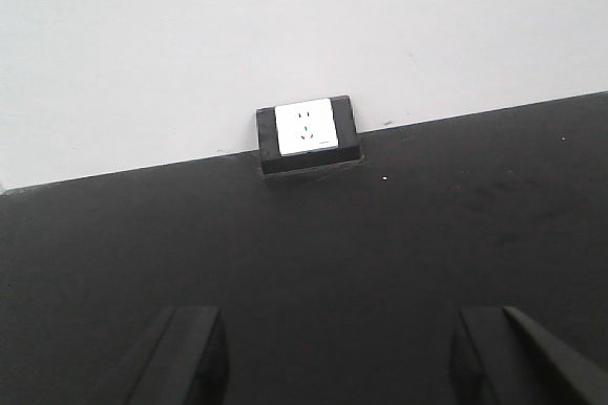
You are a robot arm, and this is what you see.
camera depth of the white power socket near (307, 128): 76.1 cm
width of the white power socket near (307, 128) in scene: 8.4 cm
